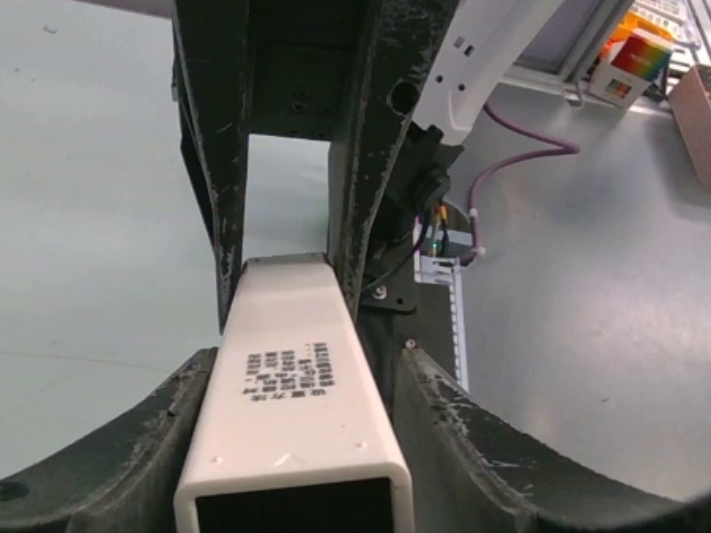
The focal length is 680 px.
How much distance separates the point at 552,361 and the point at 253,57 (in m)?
0.501

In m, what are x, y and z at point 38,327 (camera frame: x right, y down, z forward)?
(-0.255, 0.049, 0.529)

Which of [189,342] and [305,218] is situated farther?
[305,218]

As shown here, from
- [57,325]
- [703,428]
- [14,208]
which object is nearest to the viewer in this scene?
[57,325]

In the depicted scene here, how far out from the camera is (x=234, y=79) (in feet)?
0.607

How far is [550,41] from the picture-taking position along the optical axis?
0.853 metres

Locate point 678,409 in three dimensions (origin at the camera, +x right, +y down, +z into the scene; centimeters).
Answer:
(29.9, 13.3, 64.2)

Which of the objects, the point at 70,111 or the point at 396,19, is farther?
the point at 70,111

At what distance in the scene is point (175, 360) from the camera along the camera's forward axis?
544 mm

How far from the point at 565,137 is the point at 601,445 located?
1.246 ft

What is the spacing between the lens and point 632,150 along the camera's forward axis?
2.748 feet

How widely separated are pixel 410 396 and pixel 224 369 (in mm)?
36

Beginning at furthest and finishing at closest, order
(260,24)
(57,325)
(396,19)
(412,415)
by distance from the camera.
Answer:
1. (57,325)
2. (260,24)
3. (396,19)
4. (412,415)

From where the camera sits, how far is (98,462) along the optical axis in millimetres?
82

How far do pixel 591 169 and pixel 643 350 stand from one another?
0.233 metres

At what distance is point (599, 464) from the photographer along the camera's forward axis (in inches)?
23.18

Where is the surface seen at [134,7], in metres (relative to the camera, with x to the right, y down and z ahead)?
(-0.265, -0.311, 0.800)

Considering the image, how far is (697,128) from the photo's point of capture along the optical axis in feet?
2.774

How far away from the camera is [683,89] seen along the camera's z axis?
2.884ft

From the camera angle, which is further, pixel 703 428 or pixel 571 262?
pixel 571 262

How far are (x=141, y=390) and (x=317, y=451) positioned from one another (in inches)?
18.57

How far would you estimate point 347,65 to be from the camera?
217 millimetres

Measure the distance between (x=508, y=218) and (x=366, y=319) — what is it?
0.701ft
